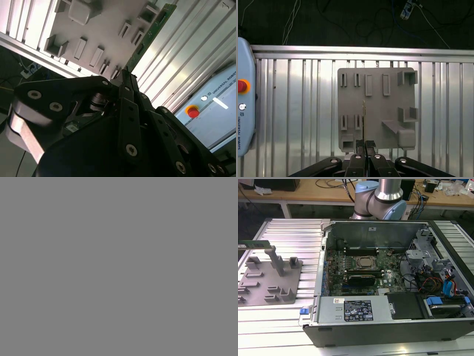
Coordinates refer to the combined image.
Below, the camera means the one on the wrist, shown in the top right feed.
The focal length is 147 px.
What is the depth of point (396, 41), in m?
1.235
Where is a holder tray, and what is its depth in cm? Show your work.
Position in the image: (378, 110)
Opposite edges: (377, 67), (378, 148)
Size in the image = √((378 − 377)² + (148 − 67)²) = 81 px
Physical size ≈ 21.8 cm
Distance from the camera = focal length × physical size / size in the image = 147 × 21.8 / 81 = 39.6 cm
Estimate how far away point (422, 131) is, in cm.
40.1
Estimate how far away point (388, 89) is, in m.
0.382
